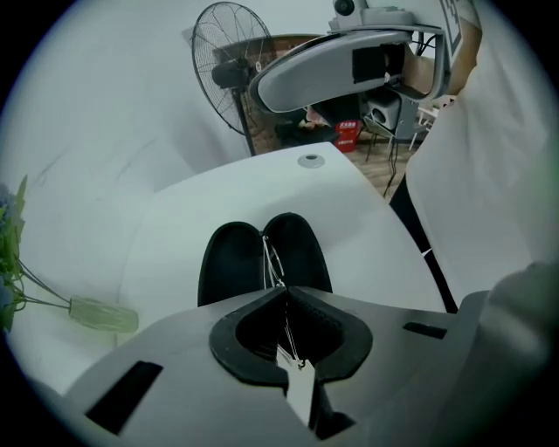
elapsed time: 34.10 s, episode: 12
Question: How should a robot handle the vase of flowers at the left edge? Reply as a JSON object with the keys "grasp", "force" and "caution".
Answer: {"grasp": "around the body of the vase, not the stems", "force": "gentle but secure", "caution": "keep it upright and avoid crushing the flowers"}

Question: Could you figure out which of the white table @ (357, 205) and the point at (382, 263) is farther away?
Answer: the white table @ (357, 205)

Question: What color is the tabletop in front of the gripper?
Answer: White

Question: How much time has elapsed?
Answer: 34.10 s

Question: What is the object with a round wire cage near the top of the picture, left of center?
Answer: It is an electric fan on a stand.

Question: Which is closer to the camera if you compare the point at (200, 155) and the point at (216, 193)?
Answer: the point at (216, 193)

